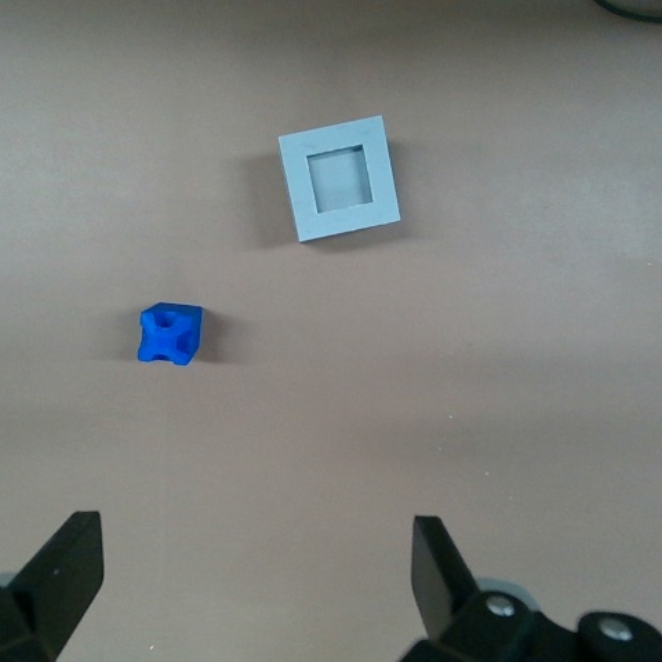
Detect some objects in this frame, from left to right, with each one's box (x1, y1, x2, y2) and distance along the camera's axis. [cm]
1. blue plastic block: [138, 302, 203, 365], 46.1 cm
2. blue plastic block: [279, 116, 400, 241], 46.6 cm

